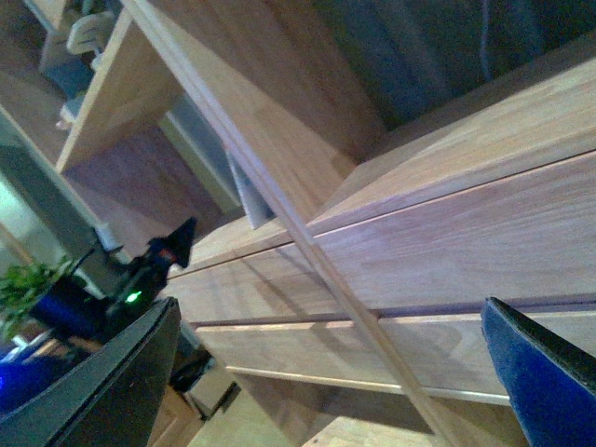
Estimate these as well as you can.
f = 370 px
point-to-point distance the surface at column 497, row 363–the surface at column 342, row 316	48.3 cm
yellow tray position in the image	not in frame
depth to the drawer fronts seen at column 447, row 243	36.9 cm
